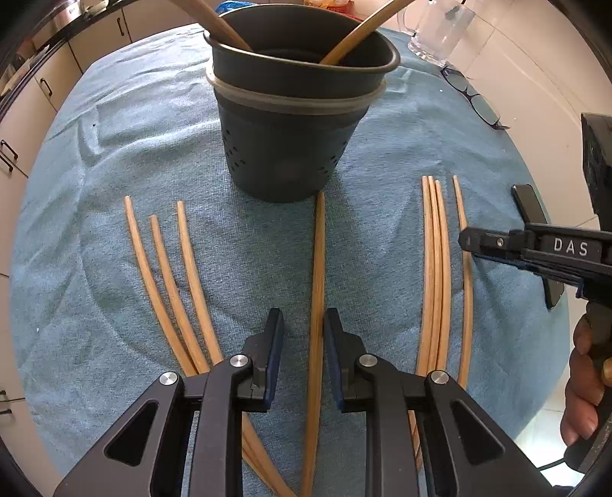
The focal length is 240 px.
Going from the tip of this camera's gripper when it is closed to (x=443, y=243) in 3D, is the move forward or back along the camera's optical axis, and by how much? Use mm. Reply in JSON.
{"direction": "forward", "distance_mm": 24}

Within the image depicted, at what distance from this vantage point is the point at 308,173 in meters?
0.12

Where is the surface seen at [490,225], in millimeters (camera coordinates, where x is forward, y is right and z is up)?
(174, 180, 29)

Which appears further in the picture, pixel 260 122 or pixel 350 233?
pixel 350 233

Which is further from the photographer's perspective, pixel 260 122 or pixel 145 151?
pixel 145 151

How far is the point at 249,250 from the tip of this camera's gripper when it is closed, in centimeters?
4.9

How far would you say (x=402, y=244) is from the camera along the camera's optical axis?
15.2cm

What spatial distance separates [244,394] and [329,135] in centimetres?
10.4

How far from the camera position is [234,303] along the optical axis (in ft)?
0.42

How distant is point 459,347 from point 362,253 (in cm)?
10.6

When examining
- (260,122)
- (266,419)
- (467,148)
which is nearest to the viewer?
(260,122)

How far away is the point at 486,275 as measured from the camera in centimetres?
15.8

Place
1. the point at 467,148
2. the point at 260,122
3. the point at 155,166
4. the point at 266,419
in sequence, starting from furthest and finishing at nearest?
the point at 467,148 → the point at 155,166 → the point at 266,419 → the point at 260,122

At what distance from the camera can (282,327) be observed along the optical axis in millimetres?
115

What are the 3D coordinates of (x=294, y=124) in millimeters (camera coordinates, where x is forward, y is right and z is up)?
(80, -4, 50)

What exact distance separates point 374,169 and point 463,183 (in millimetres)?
101

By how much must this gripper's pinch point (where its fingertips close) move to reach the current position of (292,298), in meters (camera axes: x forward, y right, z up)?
(0.002, -0.007, 0.010)

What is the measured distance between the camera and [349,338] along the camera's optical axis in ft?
0.30

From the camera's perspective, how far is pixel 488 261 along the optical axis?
16.2cm

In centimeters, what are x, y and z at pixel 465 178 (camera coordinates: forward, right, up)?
(18.4, 15.9, 7.5)

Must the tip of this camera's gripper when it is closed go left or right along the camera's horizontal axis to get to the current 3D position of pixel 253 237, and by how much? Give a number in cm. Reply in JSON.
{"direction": "left", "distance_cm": 3.0}

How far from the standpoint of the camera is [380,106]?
0.628 feet

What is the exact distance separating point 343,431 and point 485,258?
0.16 metres

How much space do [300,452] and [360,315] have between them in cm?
9.6

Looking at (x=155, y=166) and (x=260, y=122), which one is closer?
(x=260, y=122)

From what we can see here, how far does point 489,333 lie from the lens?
0.14 metres

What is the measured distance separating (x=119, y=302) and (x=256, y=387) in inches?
4.44
